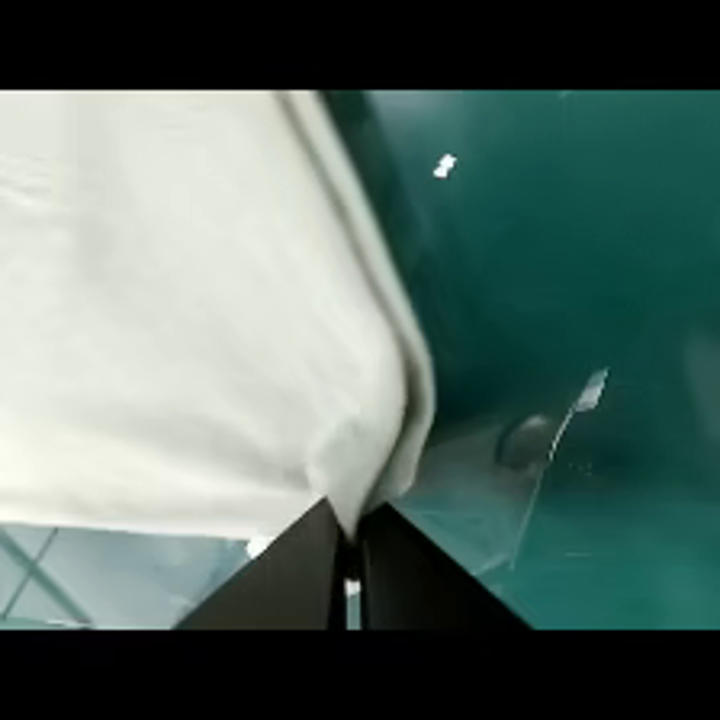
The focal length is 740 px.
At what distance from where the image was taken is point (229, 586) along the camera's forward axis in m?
0.117

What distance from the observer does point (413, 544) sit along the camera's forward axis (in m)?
0.132

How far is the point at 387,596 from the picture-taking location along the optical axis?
116mm

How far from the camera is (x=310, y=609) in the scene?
11.2cm

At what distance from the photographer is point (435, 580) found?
117 mm

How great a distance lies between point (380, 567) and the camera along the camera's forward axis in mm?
126

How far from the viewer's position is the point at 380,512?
0.148 meters

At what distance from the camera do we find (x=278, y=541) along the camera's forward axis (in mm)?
135

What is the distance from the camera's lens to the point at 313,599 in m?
0.115
